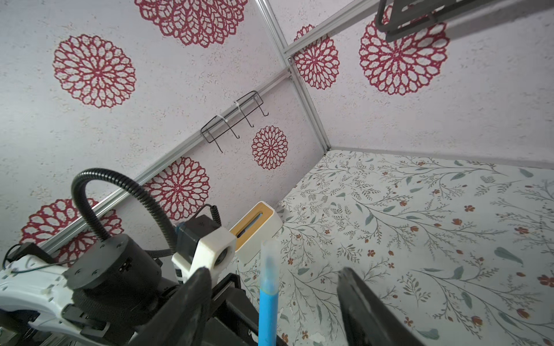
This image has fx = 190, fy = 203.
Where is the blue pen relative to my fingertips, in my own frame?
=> 0.003 metres to the left, then 0.081 metres down, then 0.020 metres forward.
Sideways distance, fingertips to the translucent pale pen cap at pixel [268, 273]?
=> 0.004 metres to the left.
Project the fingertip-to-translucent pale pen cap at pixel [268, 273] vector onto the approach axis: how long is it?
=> Approximately 0.034 metres.
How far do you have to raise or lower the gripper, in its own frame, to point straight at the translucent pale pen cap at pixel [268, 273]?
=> 0.043 metres down.
